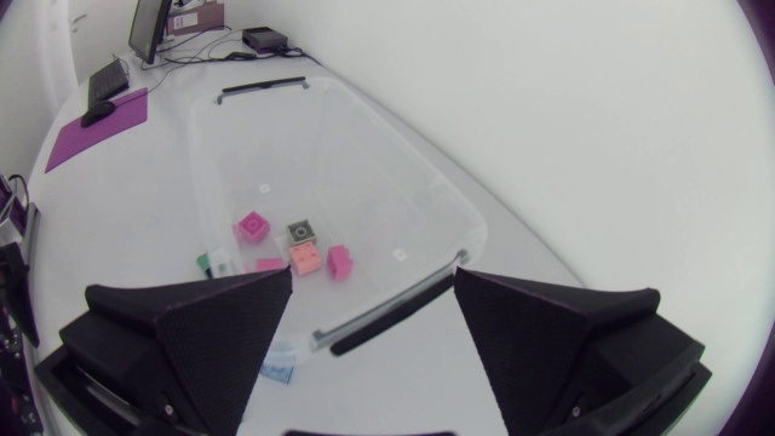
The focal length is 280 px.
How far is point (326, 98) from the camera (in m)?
0.34
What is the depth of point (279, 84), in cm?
29.4
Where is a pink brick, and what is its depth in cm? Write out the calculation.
Pixel: (305, 258)
Edges: (298, 245), (310, 272)
Size in pixels = √((310 − 298)² + (272 − 245)²) = 30 px
True size ≈ 3.6 cm
Distance = focal length × true size ÷ size in pixels = 280 × 3.6 ÷ 30 = 33.6 cm
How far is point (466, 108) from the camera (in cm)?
51.8
